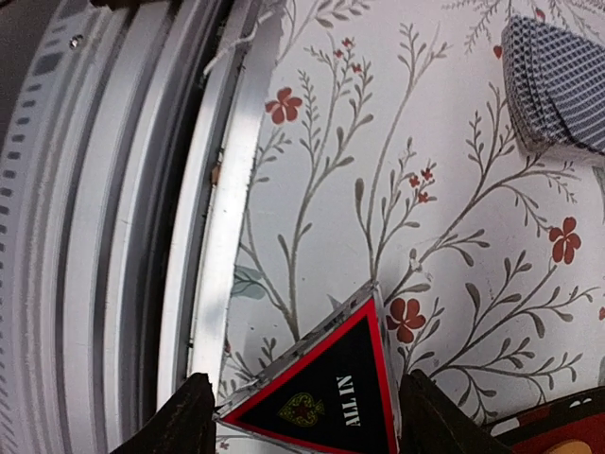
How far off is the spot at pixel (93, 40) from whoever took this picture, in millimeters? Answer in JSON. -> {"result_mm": 136}
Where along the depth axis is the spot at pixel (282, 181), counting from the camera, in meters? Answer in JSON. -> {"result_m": 0.118}
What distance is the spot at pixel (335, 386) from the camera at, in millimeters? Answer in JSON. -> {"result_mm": 87}
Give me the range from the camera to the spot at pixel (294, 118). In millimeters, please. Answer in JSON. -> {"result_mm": 120}
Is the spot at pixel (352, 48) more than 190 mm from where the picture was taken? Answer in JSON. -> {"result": false}
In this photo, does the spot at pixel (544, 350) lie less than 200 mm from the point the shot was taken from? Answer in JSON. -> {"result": true}
